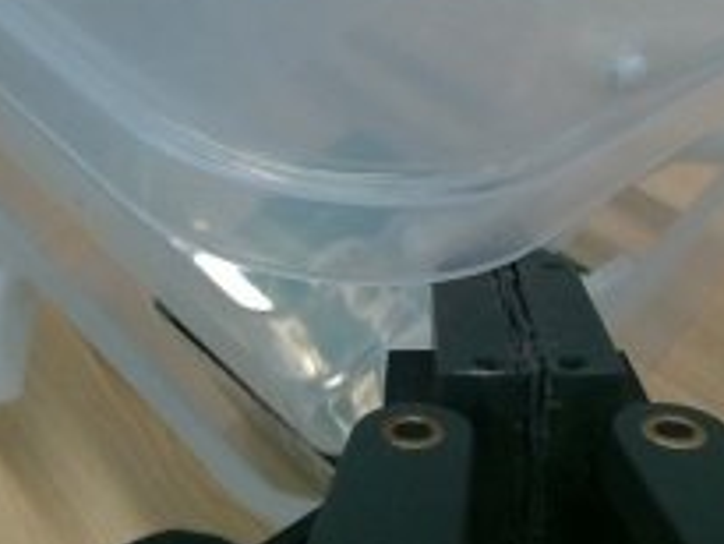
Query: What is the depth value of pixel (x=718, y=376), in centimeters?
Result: 24.1 cm
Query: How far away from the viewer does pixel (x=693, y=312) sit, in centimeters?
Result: 25.2 cm
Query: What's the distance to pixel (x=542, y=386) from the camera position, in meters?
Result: 0.078 m
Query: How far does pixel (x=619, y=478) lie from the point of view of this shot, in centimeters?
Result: 6.8 cm
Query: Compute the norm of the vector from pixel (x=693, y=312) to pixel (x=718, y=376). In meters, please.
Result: 0.023 m
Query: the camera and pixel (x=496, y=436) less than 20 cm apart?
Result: yes
